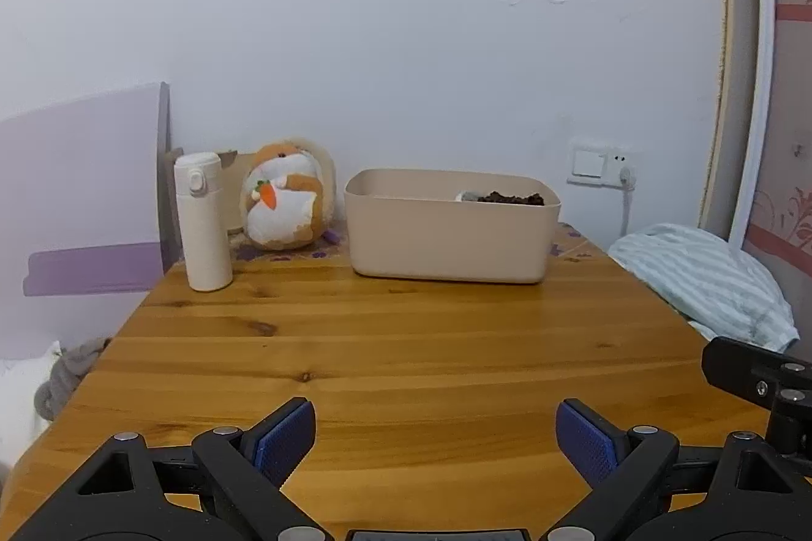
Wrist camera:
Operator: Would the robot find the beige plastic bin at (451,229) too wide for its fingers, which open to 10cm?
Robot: Yes
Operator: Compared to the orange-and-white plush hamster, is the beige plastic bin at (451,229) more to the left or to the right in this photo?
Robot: Right
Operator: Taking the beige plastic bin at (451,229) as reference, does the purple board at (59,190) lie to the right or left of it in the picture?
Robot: Left
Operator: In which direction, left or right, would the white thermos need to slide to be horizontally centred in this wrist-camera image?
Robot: Right
